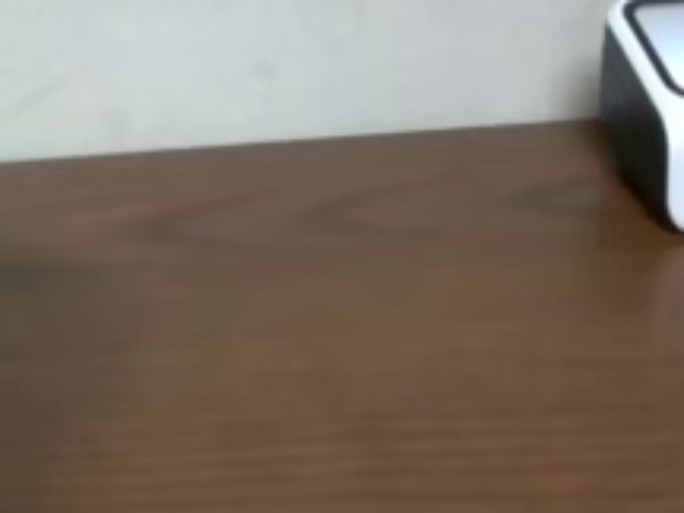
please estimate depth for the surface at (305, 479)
35.8 centimetres
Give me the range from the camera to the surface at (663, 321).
43.2 centimetres
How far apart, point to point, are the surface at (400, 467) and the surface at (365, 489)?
1.6 centimetres
